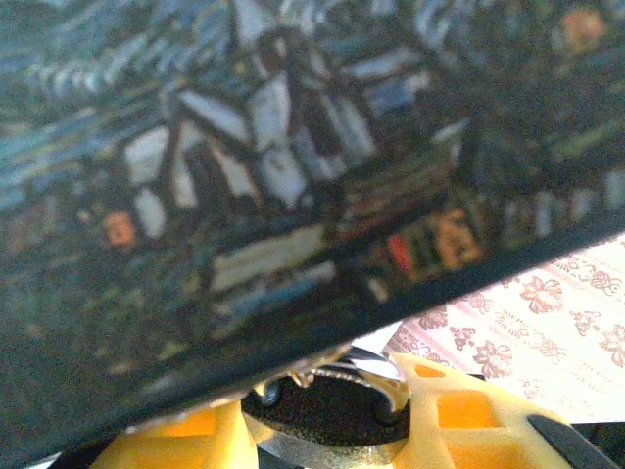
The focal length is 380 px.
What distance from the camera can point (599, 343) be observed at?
1.942 ft

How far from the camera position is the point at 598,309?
60.3cm

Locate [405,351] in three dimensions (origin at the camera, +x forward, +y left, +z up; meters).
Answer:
(0.745, -0.182, -0.229)

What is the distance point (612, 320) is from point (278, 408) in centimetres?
71.6

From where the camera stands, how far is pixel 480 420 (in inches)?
2.48

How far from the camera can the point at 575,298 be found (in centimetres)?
62.2

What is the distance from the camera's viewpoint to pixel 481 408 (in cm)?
6.5

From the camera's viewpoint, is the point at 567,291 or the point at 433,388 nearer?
the point at 433,388

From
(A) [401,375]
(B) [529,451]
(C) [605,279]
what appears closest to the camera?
(B) [529,451]

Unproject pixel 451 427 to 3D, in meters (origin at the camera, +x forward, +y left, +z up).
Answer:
(0.062, -0.023, -0.032)

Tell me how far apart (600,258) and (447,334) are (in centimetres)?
28.3

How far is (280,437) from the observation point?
69 mm

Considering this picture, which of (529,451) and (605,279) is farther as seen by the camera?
(605,279)

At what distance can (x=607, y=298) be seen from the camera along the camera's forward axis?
600 millimetres

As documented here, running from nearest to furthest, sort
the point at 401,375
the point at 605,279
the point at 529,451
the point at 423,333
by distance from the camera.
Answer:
the point at 529,451 → the point at 401,375 → the point at 605,279 → the point at 423,333

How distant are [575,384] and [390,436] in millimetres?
702

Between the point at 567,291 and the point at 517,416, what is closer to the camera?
the point at 517,416

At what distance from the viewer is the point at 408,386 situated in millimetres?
72

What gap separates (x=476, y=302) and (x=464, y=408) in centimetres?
70.0

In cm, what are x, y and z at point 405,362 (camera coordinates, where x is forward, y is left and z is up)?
(8.6, -2.1, -2.9)

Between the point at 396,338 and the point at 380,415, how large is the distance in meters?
0.735

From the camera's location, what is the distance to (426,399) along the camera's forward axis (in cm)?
7.0
